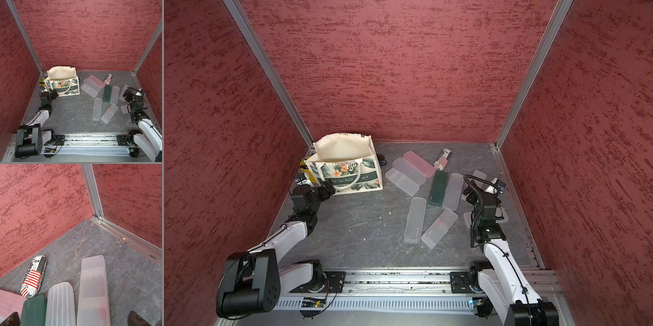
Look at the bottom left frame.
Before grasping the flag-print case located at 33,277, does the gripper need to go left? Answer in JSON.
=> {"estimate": true}
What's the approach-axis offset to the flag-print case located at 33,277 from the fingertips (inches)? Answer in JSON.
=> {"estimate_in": 9.7}
